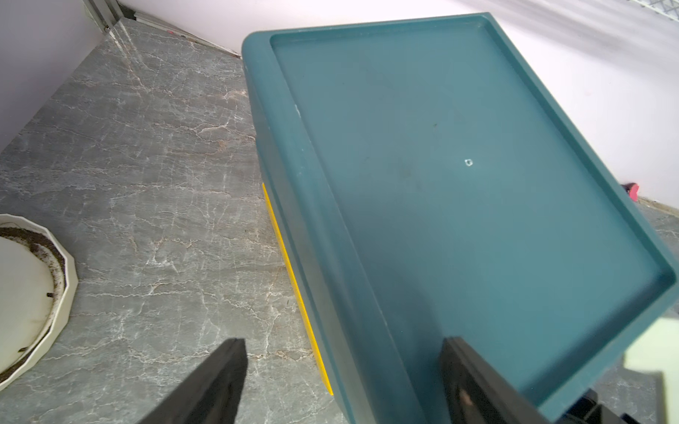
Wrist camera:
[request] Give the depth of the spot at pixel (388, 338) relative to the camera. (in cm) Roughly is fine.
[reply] around 9 cm
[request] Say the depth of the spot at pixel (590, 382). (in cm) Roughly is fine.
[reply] around 10 cm
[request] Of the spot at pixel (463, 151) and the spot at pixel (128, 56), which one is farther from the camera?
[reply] the spot at pixel (128, 56)
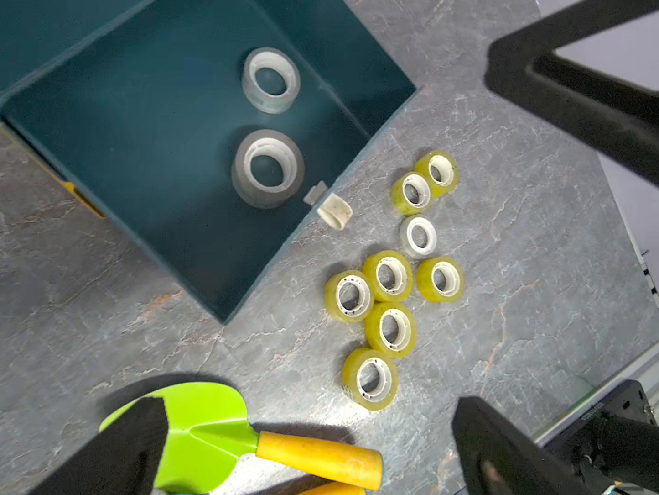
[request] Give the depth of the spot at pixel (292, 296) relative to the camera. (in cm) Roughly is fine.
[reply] around 29 cm
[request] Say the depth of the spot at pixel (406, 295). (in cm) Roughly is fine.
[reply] around 31 cm
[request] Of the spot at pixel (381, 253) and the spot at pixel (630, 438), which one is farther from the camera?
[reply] the spot at pixel (630, 438)
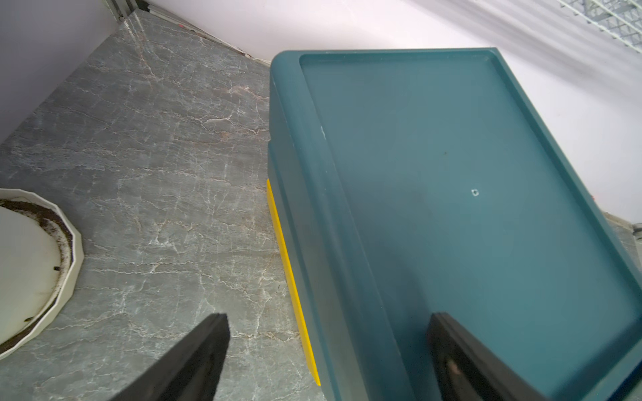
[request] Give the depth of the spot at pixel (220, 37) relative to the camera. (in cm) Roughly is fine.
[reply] around 40 cm
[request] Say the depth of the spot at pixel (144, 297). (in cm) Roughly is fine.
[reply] around 25 cm
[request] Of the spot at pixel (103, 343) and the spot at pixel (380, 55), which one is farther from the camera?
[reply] the spot at pixel (103, 343)
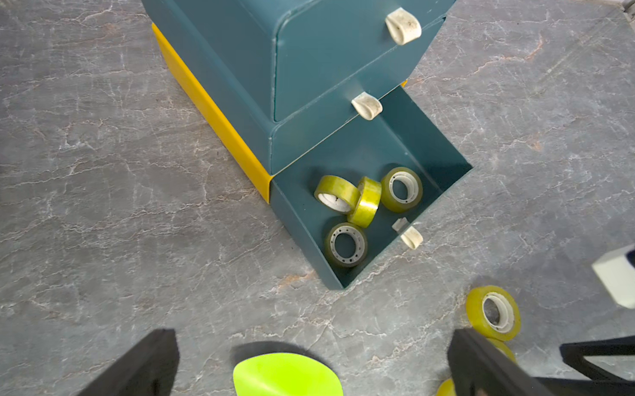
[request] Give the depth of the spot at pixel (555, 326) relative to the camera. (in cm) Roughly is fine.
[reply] around 33 cm
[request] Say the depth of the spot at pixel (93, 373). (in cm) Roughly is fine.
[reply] around 25 cm
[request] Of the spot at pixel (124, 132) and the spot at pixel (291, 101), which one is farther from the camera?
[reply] the spot at pixel (124, 132)
